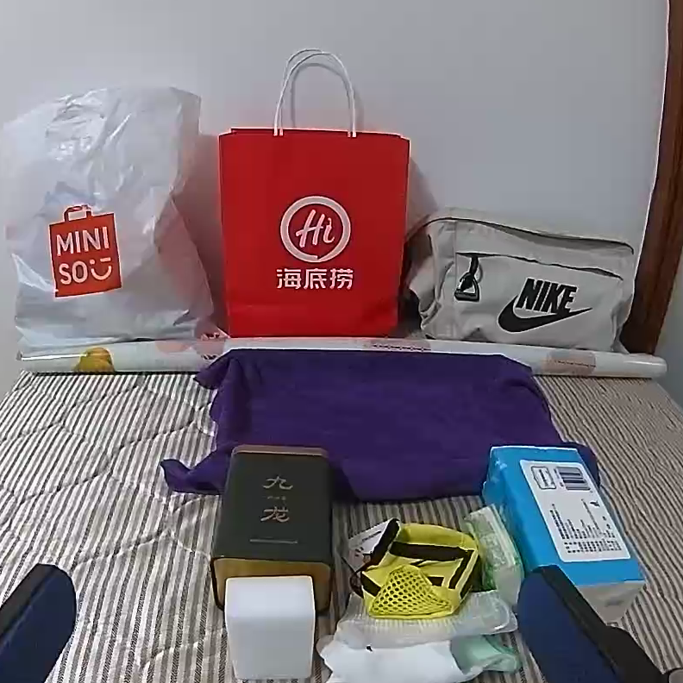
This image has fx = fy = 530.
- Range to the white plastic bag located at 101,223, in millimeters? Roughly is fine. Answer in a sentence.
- Looking through the camera, the white plastic bag located at 101,223 is about 541 millimeters away.
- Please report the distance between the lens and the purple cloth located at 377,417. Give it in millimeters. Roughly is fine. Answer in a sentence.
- The image puts the purple cloth located at 377,417 at a depth of 558 millimeters.
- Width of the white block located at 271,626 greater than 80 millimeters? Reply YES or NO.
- NO
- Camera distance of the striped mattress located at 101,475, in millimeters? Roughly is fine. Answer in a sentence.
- The camera is separated from the striped mattress located at 101,475 by 480 millimeters.
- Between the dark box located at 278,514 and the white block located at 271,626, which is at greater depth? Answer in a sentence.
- Looking at the dark box located at 278,514 and the white block located at 271,626, the one further back is the dark box.
